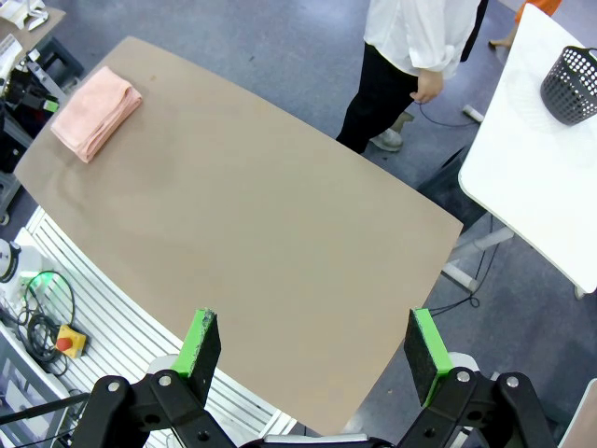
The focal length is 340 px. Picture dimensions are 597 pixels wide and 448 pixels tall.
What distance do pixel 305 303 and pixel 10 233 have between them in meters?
2.205

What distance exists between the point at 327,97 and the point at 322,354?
157.1cm

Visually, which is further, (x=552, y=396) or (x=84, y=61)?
(x=84, y=61)

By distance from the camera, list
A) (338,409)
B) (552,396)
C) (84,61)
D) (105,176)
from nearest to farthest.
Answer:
1. (338,409)
2. (105,176)
3. (552,396)
4. (84,61)

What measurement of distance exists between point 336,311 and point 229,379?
0.345m

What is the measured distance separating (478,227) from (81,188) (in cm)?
190.0

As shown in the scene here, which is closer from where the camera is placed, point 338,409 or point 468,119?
point 338,409

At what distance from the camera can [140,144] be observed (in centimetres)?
80.8

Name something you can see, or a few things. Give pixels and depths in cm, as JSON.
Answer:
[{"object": "towel", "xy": [96, 110], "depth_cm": 80.3}]

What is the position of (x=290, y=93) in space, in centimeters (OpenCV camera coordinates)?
(-5.6, -79.3, 186.7)

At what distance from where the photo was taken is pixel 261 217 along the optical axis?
765 millimetres

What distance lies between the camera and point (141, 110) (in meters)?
0.834

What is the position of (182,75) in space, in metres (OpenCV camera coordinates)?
(-0.340, -0.445, 0.864)

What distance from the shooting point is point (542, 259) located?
1.661 m

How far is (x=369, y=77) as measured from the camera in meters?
0.993

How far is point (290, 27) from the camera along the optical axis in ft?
6.609

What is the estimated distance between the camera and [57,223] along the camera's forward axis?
75.1 cm

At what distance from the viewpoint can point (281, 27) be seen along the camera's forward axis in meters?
2.013
